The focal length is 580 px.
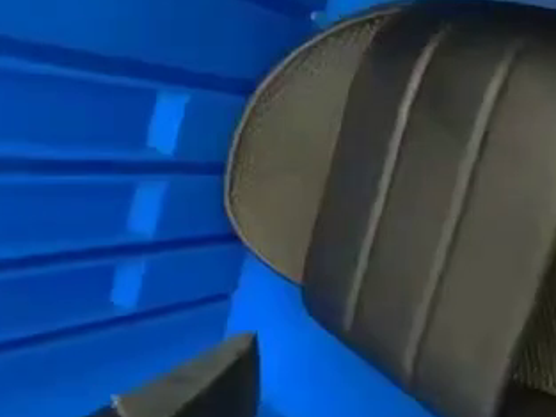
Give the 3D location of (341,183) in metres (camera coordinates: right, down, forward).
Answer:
(0.020, -0.007, 0.174)

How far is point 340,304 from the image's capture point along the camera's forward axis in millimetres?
173

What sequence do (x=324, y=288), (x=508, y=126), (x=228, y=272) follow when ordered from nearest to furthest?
(x=508, y=126) < (x=324, y=288) < (x=228, y=272)

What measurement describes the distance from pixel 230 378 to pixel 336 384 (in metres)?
0.163

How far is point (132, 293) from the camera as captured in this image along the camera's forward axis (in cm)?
23.1

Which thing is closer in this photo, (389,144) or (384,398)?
(389,144)

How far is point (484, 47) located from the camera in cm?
13.6

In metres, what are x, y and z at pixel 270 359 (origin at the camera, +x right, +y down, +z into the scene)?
(-0.003, 0.069, 0.262)

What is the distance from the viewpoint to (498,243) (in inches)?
5.11

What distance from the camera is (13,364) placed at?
0.683ft

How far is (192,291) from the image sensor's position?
25.1 centimetres

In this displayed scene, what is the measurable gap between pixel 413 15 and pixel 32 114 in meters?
0.109

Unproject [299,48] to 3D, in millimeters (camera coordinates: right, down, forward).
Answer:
(8, -56, 208)

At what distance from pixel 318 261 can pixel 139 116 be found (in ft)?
0.240

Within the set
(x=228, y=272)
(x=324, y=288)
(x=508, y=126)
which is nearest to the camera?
(x=508, y=126)

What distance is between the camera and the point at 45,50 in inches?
6.56

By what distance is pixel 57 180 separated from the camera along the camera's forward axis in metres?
0.187

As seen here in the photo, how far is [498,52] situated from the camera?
0.134m

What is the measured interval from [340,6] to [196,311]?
5.50 inches

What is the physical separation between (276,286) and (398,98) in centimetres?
12.7

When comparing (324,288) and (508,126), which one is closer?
(508,126)

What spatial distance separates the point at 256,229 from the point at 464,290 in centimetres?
11.1

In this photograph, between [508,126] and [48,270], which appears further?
[48,270]
